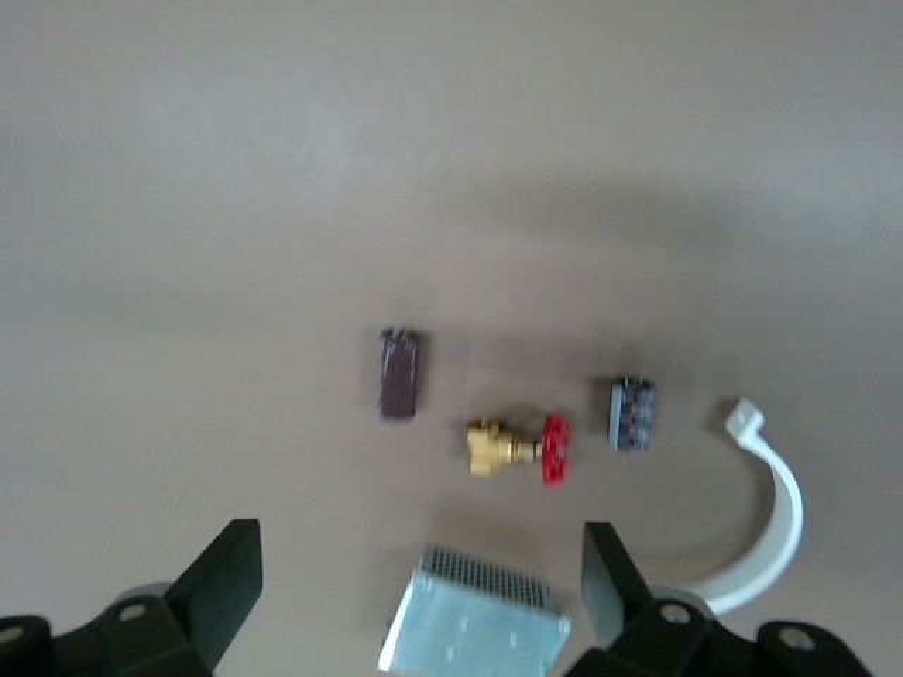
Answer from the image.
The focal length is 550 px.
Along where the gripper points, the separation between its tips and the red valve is 217 millimeters.
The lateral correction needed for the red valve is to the right.
